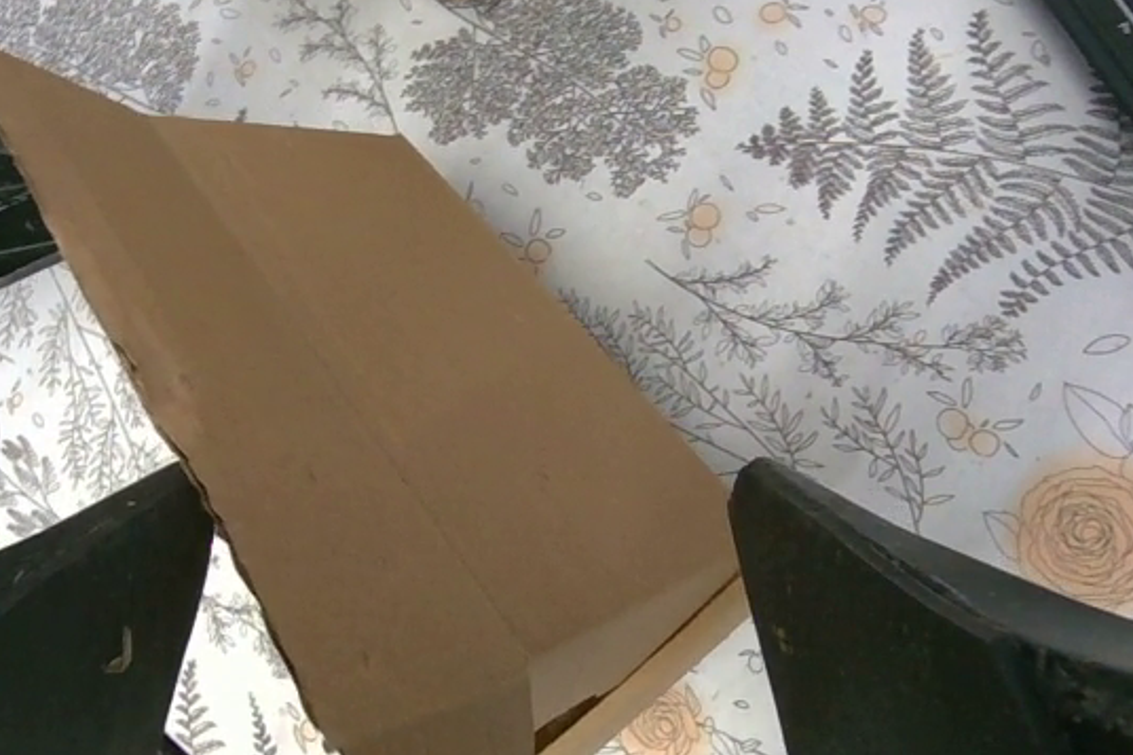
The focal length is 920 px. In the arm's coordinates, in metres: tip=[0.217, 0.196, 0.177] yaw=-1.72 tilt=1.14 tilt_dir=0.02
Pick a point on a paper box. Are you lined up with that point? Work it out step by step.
Paper box: pixel (463, 500)
Where the gripper would land if lowered vertically: (536, 495)
Gap right in the image: about -0.010 m
Gap up in the image: about -0.002 m
Image right, in the arm's axes = (cos(yaw), sin(yaw)) = (cos(-1.72), sin(-1.72)) = (-0.149, -0.989)
Image up, in the arm's axes = (-sin(yaw), cos(yaw)) = (0.989, -0.149)
Move = gap right * image right + gap up * image up = -0.010 * (-0.149, -0.989) + (-0.002) * (0.989, -0.149) = (0.000, 0.010) m
New position = tip + move = (0.217, 0.196) + (0.000, 0.010) = (0.217, 0.206) m
Length of the move = sqrt(0.000^2 + 0.010^2) = 0.010 m
Lined up (within 0.02 m)? 0.010 < 0.02, so yes
